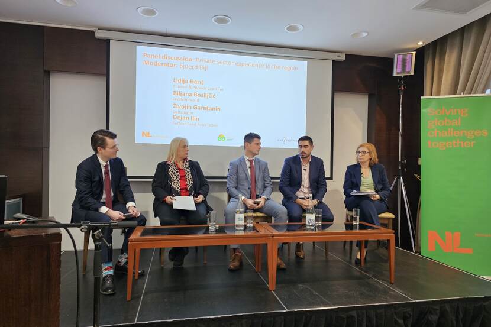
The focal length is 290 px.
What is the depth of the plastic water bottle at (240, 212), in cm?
218.4
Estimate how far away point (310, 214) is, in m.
2.275
